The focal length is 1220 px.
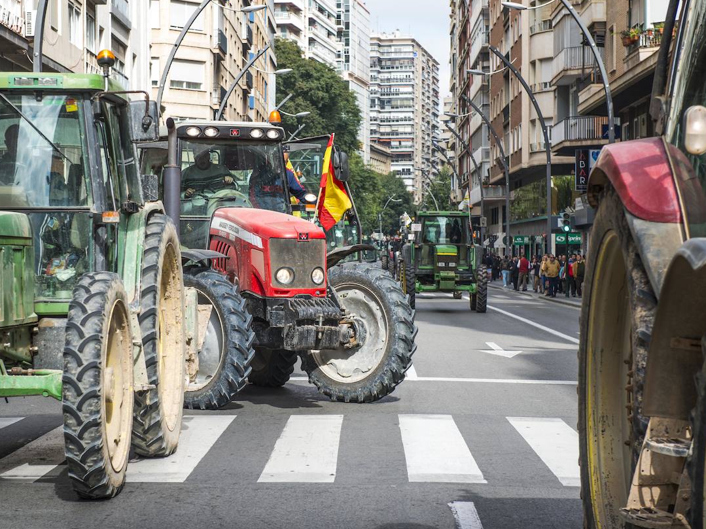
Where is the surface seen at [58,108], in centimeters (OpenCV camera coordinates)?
(-176, -93, 724)

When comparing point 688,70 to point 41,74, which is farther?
point 41,74

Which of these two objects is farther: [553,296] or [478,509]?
[553,296]

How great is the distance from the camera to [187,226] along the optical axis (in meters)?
12.0

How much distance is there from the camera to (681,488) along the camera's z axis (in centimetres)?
324

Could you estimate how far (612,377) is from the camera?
4657 mm

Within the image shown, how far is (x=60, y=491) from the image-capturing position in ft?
22.6

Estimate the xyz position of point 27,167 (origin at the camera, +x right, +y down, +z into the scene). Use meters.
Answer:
(-1.92, -0.57, 7.14)

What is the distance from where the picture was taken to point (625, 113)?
136 ft

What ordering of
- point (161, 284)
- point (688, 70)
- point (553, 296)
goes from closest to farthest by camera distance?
point (688, 70), point (161, 284), point (553, 296)

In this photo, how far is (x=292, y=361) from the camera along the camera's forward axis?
1233 cm

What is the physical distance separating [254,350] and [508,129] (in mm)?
62598

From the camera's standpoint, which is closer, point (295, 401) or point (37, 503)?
point (37, 503)

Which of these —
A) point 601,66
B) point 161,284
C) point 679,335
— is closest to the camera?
point 679,335

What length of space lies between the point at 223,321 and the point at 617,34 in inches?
1231

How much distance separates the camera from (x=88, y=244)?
23.9 ft

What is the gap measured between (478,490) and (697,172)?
3.59 m

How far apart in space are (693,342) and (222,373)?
7497 mm

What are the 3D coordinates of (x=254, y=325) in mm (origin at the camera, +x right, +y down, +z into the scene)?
(-897, 556, 11091)

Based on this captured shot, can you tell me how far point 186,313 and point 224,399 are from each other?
1.49 meters

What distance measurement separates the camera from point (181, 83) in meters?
63.3

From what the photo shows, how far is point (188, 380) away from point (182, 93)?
182ft

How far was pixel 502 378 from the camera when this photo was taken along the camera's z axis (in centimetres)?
1393
